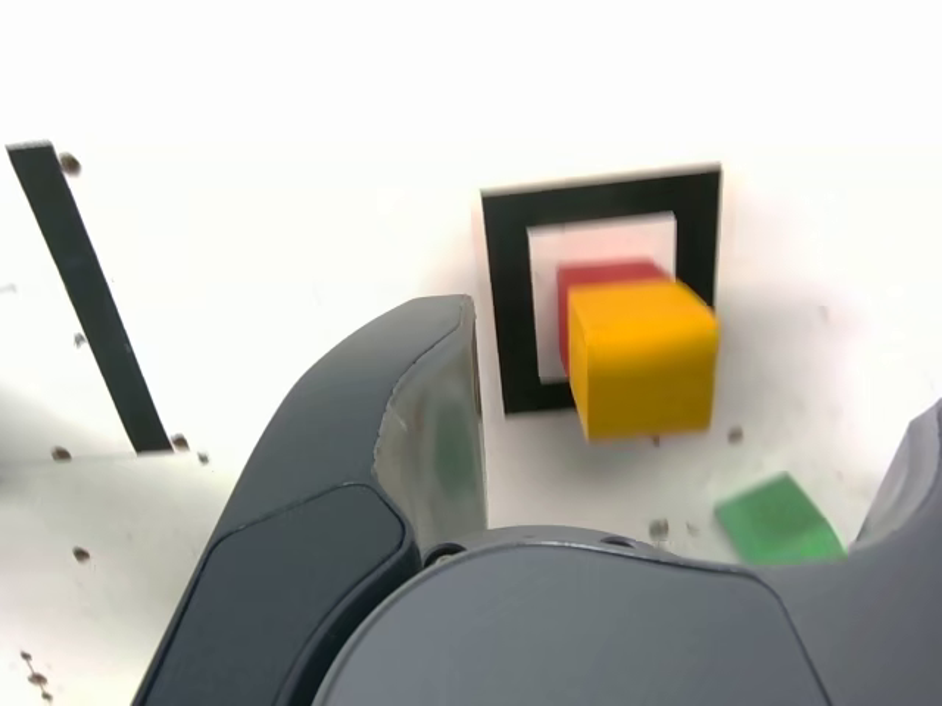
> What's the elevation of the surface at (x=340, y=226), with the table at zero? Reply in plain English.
Its height is 0.000m.
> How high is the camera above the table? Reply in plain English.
The camera is at 0.243m.
